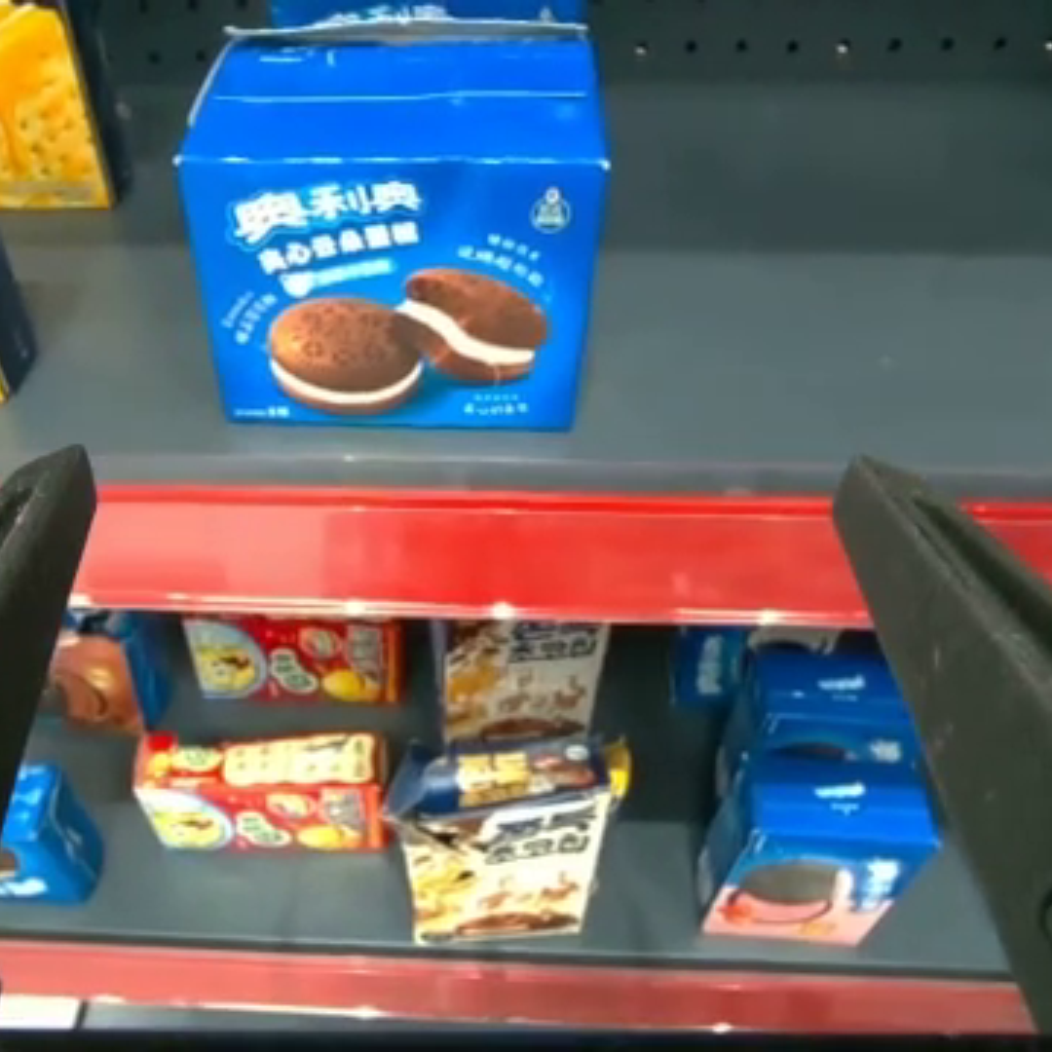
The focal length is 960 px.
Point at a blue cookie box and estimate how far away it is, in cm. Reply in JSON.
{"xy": [384, 162], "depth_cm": 21.8}
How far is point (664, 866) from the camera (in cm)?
59.8
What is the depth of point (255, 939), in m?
0.567
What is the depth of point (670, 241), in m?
0.351
